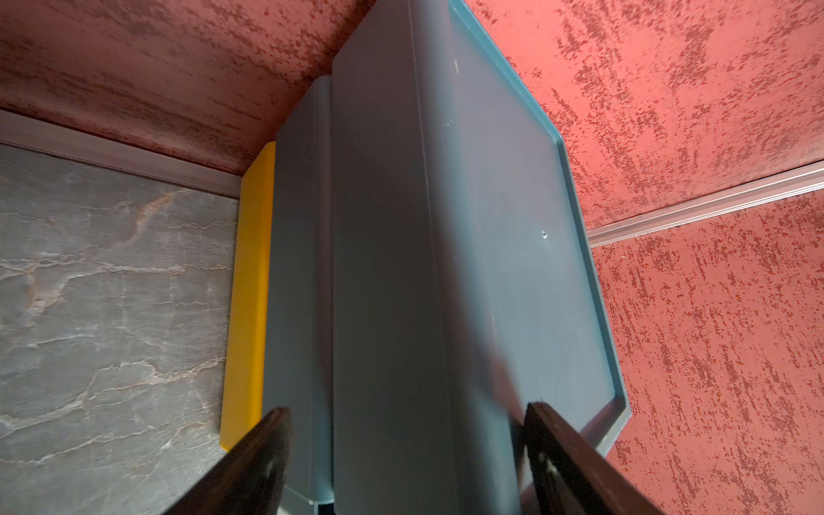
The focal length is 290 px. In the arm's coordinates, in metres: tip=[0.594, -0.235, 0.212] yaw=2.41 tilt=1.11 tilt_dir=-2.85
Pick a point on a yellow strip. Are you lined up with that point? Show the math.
Yellow strip: at (250, 283)
Spot straight below the gripper: (396, 417)
Offset right in the picture ≈ -0.014 m
Offset up in the picture ≈ 0.073 m
Picture right, in the arm's axes = (cos(yaw), sin(yaw)) = (cos(2.41), sin(2.41)) = (-0.744, 0.668)
Picture up, in the arm's axes = (-sin(yaw), cos(yaw)) = (-0.668, -0.744)
Move = offset right · picture right + offset up · picture up = -0.014 · (-0.744, 0.668) + 0.073 · (-0.668, -0.744) = (-0.038, -0.064) m
New position = tip + move = (0.594, -0.235) + (-0.038, -0.064) = (0.556, -0.299) m
Distance to move = √((-0.038)² + (-0.064)²) = 0.074 m
Lined up (within 0.02 m)? 0.074 ≥ 0.02, so no
